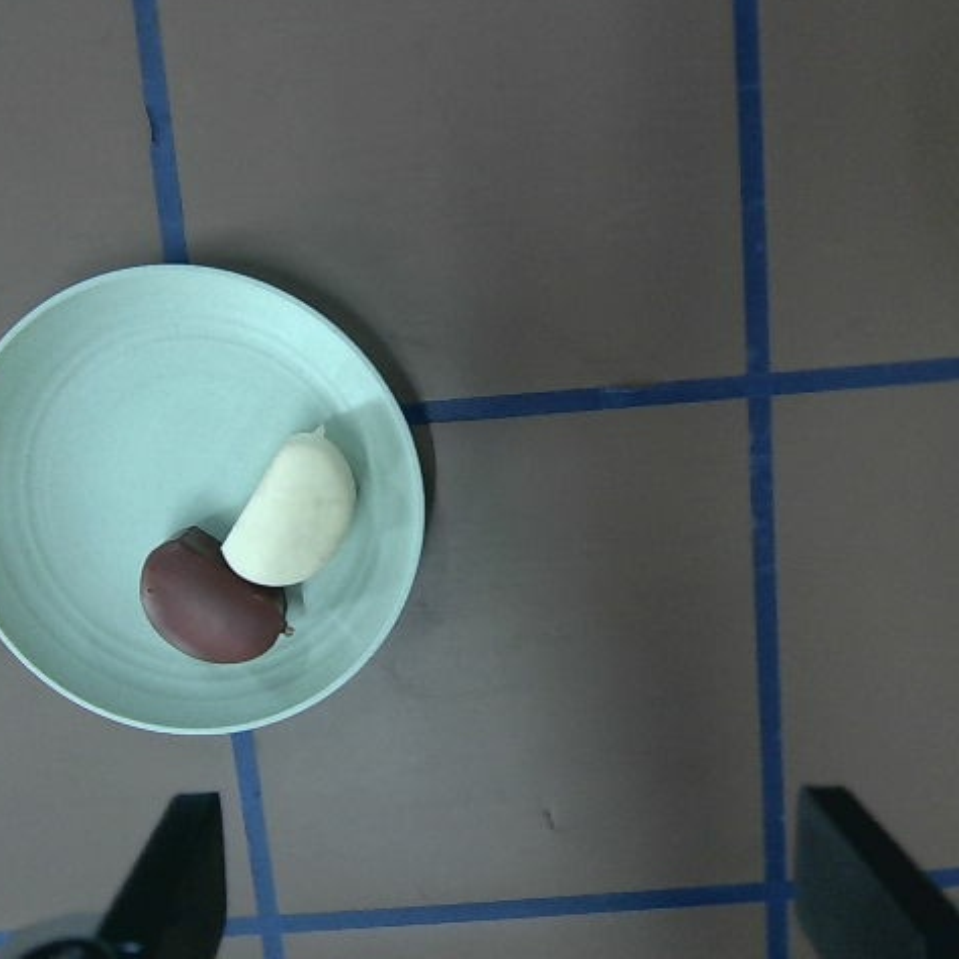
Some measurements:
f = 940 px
What's the distance to the pale green plate at (126,417) from the camera position?
1. 408 mm
2. 195 mm
3. 93 mm
4. 857 mm
-> 1
Would the pale green plate at (126,417) make it through a 120 mm-wide passage?
1. Yes
2. No
-> 2
